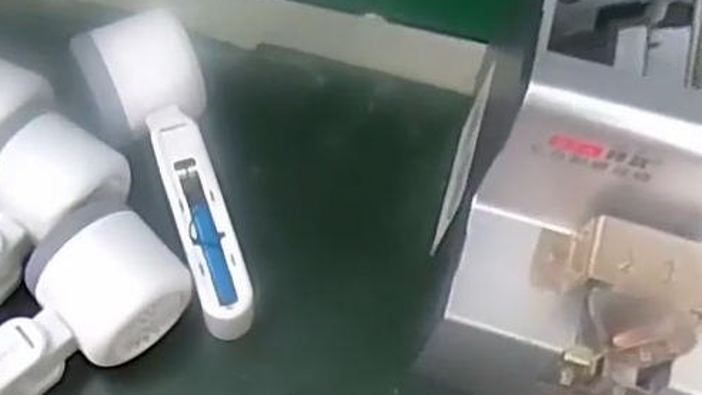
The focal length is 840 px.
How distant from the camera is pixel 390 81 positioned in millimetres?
448

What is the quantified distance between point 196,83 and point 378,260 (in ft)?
0.41

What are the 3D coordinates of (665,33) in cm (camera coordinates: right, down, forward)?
(11.7, -6.1, 34.1)

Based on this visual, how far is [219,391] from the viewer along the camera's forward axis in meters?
0.37

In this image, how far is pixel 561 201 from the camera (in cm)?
34.3

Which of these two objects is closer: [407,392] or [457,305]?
[457,305]

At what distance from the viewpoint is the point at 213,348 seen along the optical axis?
0.38 meters

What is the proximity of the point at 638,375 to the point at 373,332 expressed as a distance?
0.12 meters

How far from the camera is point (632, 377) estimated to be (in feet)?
1.08

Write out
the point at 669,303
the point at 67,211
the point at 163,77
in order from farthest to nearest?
the point at 163,77 > the point at 67,211 > the point at 669,303

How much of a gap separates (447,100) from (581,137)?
5.69 inches

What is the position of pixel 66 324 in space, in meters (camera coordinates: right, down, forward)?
(-0.119, 0.053, 0.338)

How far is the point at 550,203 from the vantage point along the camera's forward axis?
34.3 centimetres

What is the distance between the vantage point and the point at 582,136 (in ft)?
0.99

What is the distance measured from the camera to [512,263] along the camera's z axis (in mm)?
336

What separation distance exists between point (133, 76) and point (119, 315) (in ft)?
0.40

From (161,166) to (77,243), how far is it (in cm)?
5.8

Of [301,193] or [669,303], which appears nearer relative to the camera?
[669,303]

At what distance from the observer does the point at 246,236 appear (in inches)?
16.05

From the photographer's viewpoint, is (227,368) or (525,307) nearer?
(525,307)

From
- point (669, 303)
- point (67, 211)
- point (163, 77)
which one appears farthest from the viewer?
point (163, 77)

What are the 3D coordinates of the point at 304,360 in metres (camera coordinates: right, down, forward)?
(-0.022, 0.075, 0.386)

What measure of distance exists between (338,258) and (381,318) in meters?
0.04
